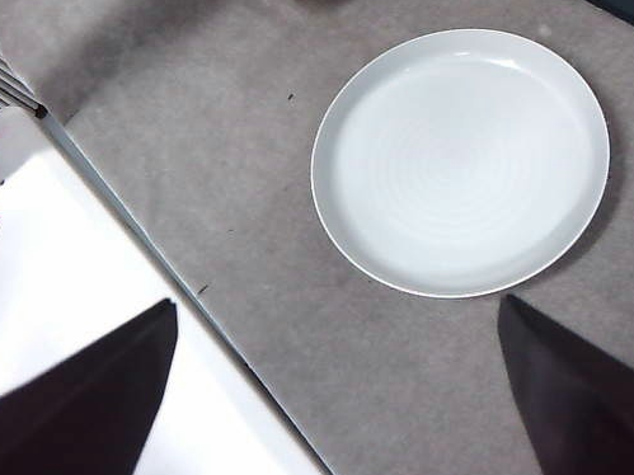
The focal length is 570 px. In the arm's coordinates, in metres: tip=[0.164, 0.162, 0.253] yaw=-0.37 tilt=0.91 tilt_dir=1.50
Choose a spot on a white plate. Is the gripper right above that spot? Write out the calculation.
White plate: at (341, 244)
Spot straight below the gripper: (482, 415)
Gap right in the image ≈ -0.074 m
Gap up in the image ≈ 0.100 m
Image right, in the arm's axes = (cos(yaw), sin(yaw)) = (cos(-0.37), sin(-0.37)) = (0.932, -0.362)
Image up, in the arm's axes = (-sin(yaw), cos(yaw)) = (0.362, 0.932)
Move = gap right × image right + gap up × image up = -0.074 × (0.932, -0.362) + 0.100 × (0.362, 0.932) = (-0.033, 0.120) m
Target = tip + move = (0.164, 0.162) + (-0.033, 0.120) = (0.131, 0.282) m
Length of the move = √((-0.033)² + 0.120²) = 0.124 m
Lined up (within 0.02 m)? 0.124 ≥ 0.02, so no
